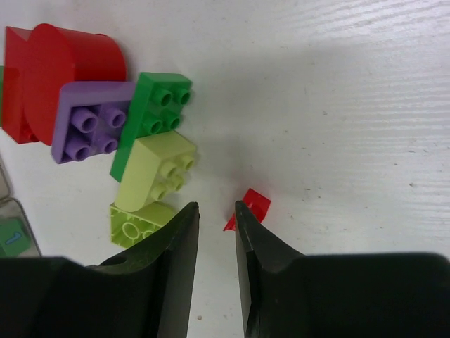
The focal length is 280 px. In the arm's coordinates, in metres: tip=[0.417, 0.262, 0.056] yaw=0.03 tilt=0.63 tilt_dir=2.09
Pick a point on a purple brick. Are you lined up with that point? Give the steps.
Purple brick: pixel (93, 108)
Going straight down, the gripper lands at: (231, 189)
Offset right in the picture: about -0.050 m
Offset up in the picture: about 0.053 m
Picture right, in the arm's axes = (cos(yaw), sin(yaw)) = (cos(0.03), sin(0.03)) = (1.000, 0.030)
Picture up, in the arm's axes = (-sin(yaw), cos(yaw)) = (-0.030, 1.000)
Move = offset right * picture right + offset up * picture up = -0.050 * (1.000, 0.030) + 0.053 * (-0.030, 1.000) = (-0.052, 0.051) m
Goal = tip + move = (0.417, 0.262) + (-0.052, 0.051) = (0.365, 0.313) m
Distance to move = sqrt((-0.052)^2 + 0.051^2) = 0.073 m
Lined up (within 0.02 m)? 0.073 >= 0.02, so no
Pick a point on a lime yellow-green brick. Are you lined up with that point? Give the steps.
Lime yellow-green brick: pixel (162, 158)
Going straight down, the gripper lands at: (231, 189)
Offset right in the picture: about -0.025 m
Offset up in the picture: about 0.028 m
Picture right, in the arm's axes = (cos(yaw), sin(yaw)) = (cos(0.03), sin(0.03)) = (1.000, 0.030)
Picture up, in the arm's axes = (-sin(yaw), cos(yaw)) = (-0.030, 1.000)
Move = offset right * picture right + offset up * picture up = -0.025 * (1.000, 0.030) + 0.028 * (-0.030, 1.000) = (-0.026, 0.027) m
Goal = tip + move = (0.417, 0.262) + (-0.026, 0.027) = (0.391, 0.289) m
Distance to move = sqrt((-0.026)^2 + 0.027^2) = 0.037 m
Lined up (within 0.02 m)? 0.037 >= 0.02, so no
